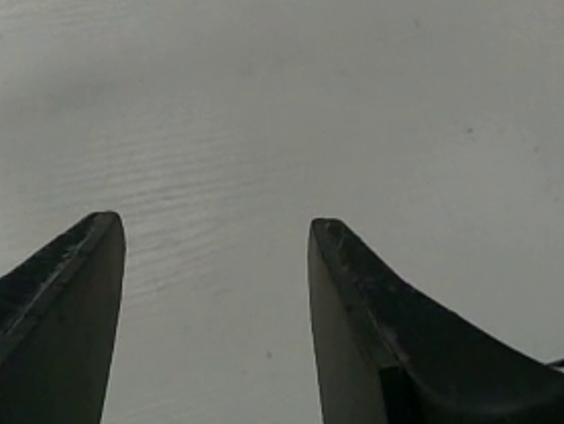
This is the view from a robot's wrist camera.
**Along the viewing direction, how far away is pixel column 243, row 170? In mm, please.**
329 millimeters

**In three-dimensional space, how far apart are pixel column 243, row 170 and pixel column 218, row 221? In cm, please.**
2.3 centimeters

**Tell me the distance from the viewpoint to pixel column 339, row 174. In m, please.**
0.341 meters

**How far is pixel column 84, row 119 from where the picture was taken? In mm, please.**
306 millimeters

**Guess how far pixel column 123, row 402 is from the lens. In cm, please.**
33.8 centimeters

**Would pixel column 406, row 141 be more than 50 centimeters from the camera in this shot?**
no

